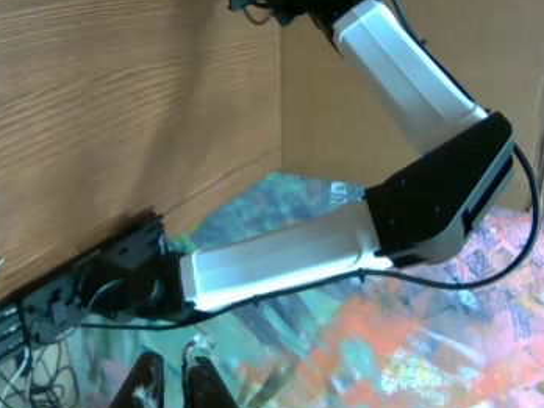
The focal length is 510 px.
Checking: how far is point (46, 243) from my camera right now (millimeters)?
543 mm from the camera.
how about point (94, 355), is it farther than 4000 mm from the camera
No.
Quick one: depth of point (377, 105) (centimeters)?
Estimated at 93.4 cm.
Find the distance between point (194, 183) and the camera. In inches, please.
Roughly 31.0 in.
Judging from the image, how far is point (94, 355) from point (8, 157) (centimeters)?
137.9 cm
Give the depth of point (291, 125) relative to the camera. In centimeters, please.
101.4 cm, roughly.
